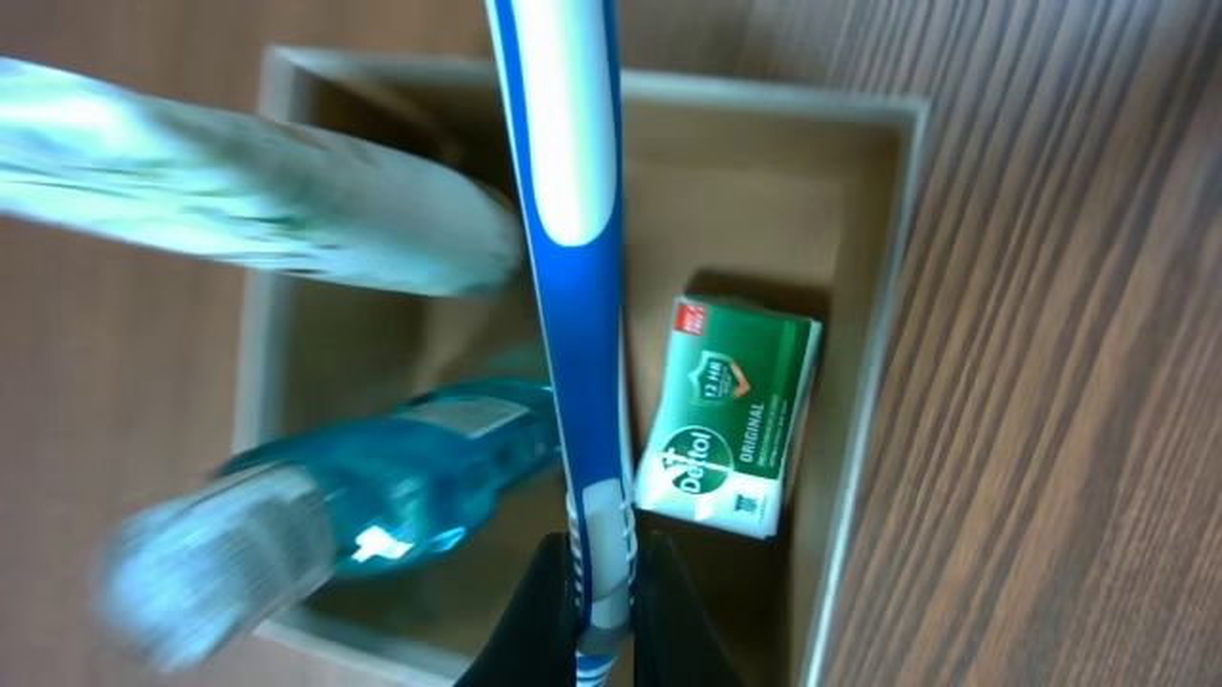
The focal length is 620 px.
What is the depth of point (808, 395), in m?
0.237
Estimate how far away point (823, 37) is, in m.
0.245
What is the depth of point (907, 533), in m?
0.253
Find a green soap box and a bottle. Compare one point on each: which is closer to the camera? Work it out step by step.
Green soap box: at (739, 352), depth ≈ 23.3 cm
Bottle: at (346, 502), depth ≈ 14.7 cm
Compare the depths: 14.7 < 23.3
Closer: bottle
